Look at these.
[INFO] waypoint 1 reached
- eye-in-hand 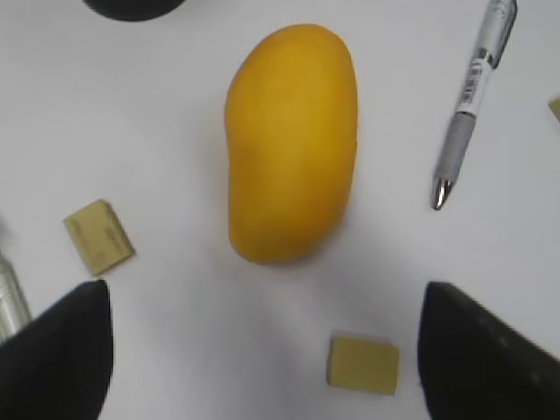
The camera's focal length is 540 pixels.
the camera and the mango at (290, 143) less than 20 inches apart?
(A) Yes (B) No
(A) Yes

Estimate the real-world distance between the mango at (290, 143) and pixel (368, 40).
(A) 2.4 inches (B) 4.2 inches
(B) 4.2 inches

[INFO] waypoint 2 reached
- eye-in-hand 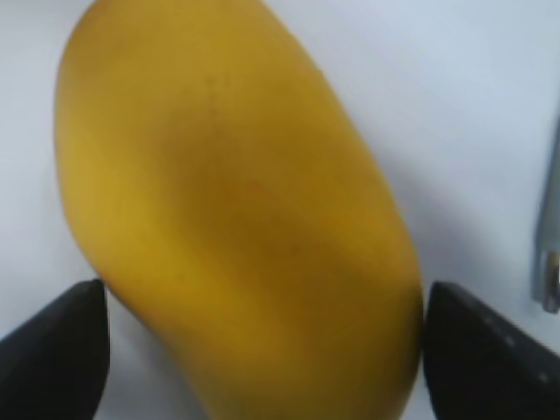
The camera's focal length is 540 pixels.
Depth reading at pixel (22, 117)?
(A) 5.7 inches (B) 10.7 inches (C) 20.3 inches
(A) 5.7 inches

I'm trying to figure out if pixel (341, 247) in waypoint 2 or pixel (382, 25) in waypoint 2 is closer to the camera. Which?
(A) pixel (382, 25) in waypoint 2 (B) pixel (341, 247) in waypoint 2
(B) pixel (341, 247) in waypoint 2

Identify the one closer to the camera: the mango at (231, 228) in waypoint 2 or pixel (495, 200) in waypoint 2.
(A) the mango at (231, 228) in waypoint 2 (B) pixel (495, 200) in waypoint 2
(A) the mango at (231, 228) in waypoint 2

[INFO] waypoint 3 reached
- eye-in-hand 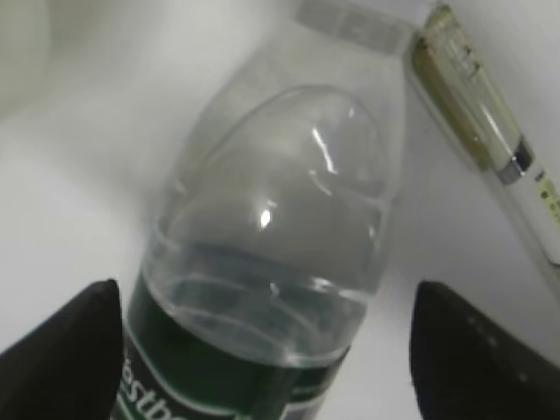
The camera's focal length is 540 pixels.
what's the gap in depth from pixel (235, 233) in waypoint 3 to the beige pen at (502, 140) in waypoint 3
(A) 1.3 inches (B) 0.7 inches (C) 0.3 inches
(A) 1.3 inches

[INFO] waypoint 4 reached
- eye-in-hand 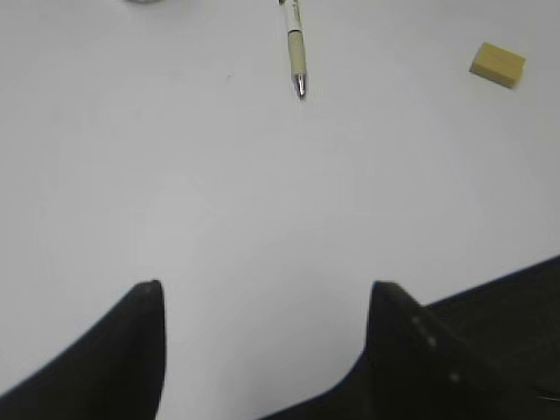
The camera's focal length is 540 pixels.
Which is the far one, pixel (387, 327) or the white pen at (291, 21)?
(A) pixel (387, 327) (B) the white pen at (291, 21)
(B) the white pen at (291, 21)

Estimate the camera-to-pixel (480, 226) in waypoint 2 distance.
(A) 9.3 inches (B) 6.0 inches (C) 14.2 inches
(B) 6.0 inches

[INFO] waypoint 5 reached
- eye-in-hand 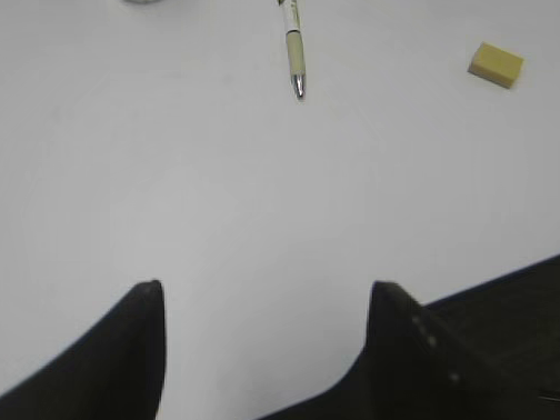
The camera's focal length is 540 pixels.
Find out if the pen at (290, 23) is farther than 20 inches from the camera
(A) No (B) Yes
(A) No

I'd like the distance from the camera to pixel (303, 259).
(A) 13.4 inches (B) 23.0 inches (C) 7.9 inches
(A) 13.4 inches

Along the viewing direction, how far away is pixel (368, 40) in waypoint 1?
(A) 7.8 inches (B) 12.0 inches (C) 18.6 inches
(B) 12.0 inches

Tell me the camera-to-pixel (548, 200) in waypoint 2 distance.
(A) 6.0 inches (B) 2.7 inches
(A) 6.0 inches

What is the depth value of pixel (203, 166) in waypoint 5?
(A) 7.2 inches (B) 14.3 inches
(B) 14.3 inches

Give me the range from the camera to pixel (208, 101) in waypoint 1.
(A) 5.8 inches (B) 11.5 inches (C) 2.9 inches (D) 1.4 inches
(B) 11.5 inches

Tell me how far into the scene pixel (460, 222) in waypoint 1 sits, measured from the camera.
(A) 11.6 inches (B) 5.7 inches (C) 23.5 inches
(A) 11.6 inches

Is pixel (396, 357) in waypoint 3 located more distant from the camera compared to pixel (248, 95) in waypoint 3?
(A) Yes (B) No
(A) Yes

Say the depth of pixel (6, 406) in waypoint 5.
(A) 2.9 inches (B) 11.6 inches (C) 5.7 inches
(A) 2.9 inches

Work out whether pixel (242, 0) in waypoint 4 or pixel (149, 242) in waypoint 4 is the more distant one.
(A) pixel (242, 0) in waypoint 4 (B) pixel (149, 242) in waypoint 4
(A) pixel (242, 0) in waypoint 4

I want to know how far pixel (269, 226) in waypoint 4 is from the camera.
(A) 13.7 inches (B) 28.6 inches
(A) 13.7 inches

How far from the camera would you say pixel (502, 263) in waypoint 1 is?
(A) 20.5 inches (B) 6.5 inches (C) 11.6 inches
(C) 11.6 inches

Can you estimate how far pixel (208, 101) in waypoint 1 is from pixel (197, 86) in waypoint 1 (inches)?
0.4 inches

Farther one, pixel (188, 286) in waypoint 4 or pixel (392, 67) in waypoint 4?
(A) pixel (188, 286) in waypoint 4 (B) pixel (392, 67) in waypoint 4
(B) pixel (392, 67) in waypoint 4

